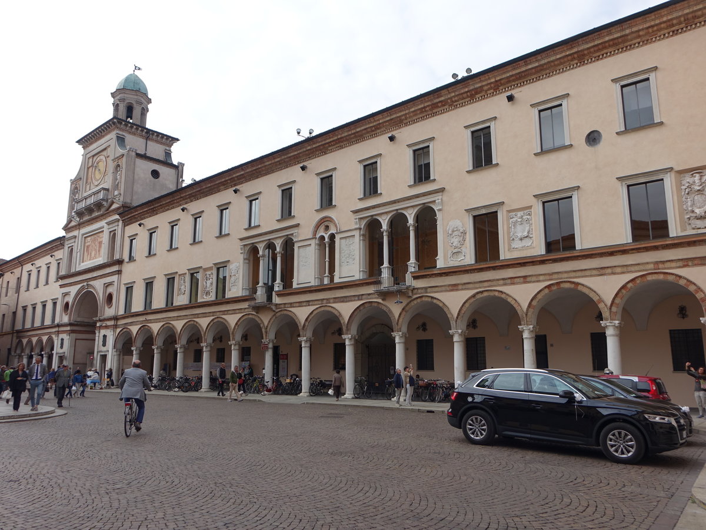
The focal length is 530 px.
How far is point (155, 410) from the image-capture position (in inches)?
723

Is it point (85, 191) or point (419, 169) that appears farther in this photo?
point (85, 191)

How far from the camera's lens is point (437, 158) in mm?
21688

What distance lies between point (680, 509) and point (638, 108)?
14706 mm

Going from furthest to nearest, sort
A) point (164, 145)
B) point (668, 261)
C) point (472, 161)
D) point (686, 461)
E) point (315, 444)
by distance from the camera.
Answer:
point (164, 145) > point (472, 161) > point (668, 261) > point (315, 444) > point (686, 461)

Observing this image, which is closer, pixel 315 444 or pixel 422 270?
pixel 315 444

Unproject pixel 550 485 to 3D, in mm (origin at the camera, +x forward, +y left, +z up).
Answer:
(7102, -2666, -2967)

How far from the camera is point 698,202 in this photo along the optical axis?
1534cm

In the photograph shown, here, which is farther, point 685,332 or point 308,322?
point 308,322

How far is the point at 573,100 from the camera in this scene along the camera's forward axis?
18344 millimetres

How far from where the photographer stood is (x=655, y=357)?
701 inches

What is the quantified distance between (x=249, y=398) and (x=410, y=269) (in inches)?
379

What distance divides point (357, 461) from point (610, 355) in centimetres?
1099

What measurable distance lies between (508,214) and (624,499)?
13.8 meters

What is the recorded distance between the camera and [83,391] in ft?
87.3

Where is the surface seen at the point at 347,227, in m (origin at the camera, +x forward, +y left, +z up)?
(24.27, 0.26, 1.72)

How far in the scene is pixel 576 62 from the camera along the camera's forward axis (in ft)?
60.2

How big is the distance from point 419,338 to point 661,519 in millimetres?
18404

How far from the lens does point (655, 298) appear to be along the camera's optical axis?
17.7 meters

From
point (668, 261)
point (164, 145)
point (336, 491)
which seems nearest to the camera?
point (336, 491)

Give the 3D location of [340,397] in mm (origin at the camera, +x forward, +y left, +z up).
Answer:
(23719, 569, -5941)

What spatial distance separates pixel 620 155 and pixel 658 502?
13.5 metres

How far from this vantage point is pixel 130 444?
10344 millimetres
